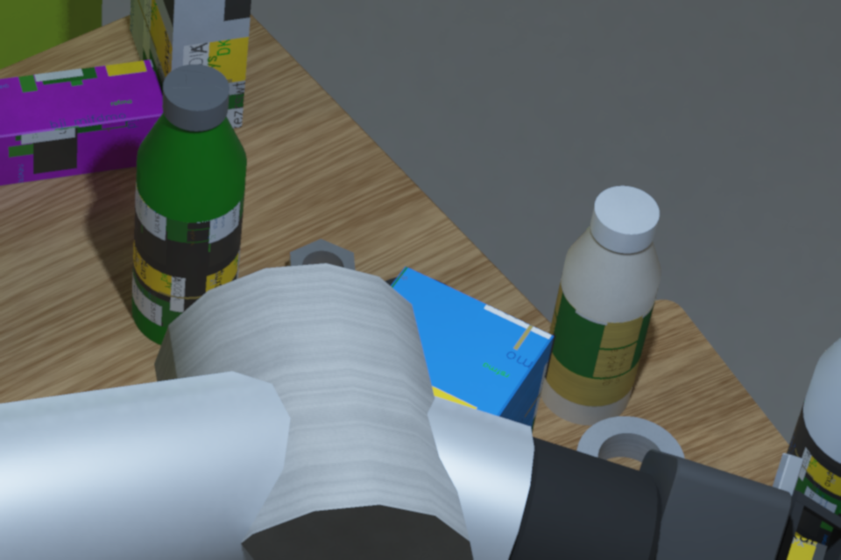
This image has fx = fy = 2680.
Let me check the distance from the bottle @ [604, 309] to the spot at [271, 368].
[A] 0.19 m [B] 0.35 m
B
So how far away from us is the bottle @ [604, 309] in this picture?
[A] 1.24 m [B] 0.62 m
A
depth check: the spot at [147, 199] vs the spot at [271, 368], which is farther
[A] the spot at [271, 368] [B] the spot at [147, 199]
B
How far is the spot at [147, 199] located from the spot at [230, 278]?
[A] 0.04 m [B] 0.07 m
B
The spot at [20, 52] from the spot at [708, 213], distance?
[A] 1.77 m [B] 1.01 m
B
